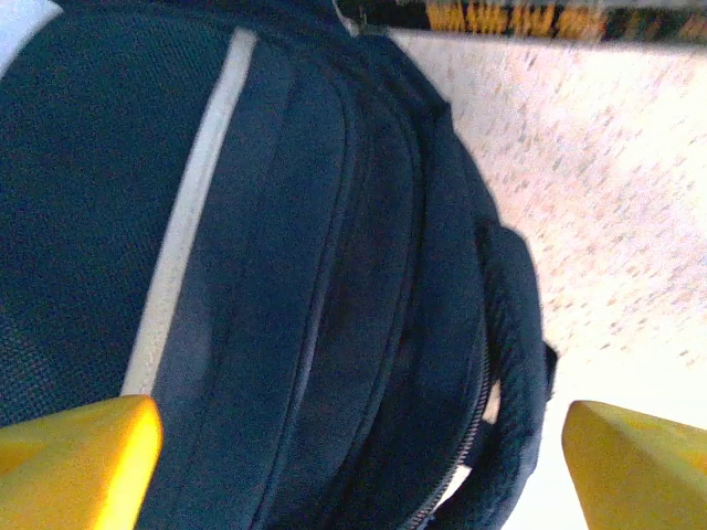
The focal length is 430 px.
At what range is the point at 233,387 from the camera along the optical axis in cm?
14.5

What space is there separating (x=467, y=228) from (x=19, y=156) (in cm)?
17.9

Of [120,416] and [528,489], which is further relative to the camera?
[528,489]

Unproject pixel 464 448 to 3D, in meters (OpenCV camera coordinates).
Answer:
(0.038, 0.063, 0.145)

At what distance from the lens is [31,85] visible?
178 millimetres

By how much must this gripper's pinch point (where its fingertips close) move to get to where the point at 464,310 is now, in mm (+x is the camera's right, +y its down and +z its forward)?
(37, -18, 55)

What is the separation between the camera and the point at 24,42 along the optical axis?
0.184m

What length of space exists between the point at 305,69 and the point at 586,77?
0.155m

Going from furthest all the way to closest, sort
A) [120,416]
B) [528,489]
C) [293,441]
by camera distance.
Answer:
[528,489]
[293,441]
[120,416]

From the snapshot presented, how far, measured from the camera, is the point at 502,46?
229mm

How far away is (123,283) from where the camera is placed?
0.151m

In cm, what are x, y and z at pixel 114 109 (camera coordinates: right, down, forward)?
(-9.6, -6.2, 17.0)

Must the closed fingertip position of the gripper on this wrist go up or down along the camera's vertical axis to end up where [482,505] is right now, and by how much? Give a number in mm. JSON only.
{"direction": "down", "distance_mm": 49}

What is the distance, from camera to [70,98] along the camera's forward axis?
175 mm

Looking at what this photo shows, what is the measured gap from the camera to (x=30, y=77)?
179mm

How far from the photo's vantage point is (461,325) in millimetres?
148

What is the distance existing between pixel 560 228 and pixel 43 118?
24.1 centimetres

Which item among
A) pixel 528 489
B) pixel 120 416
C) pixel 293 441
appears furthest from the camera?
pixel 528 489

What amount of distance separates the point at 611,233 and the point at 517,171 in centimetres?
5.7

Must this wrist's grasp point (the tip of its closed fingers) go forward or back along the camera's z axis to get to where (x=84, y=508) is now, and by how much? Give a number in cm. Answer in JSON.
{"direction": "back", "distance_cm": 2.3}

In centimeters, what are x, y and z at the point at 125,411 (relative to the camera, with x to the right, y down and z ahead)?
(-4.4, 2.8, 8.2)

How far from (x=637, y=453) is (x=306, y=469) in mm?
107

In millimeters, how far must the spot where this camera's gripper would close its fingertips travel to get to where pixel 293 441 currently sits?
63

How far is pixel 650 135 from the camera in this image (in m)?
0.220

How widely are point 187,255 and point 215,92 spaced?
6.6 centimetres

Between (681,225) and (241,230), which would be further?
(681,225)

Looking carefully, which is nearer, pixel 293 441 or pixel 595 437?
pixel 595 437
